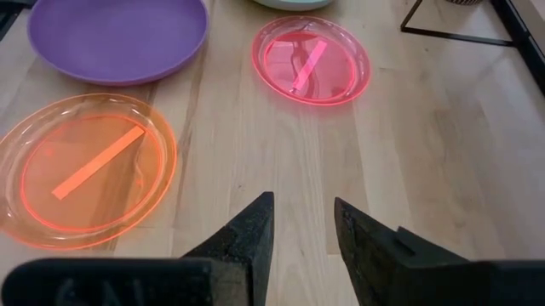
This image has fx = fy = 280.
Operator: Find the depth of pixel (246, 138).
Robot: 30.0 centimeters.
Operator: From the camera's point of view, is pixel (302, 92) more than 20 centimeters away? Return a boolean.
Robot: True
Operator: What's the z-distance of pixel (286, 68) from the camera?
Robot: 35.4 centimeters.
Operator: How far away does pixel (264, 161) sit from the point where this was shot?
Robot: 29.0 centimeters.
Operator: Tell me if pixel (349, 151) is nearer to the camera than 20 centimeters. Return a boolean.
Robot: False
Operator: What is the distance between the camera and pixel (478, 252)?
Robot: 27.4 centimeters.
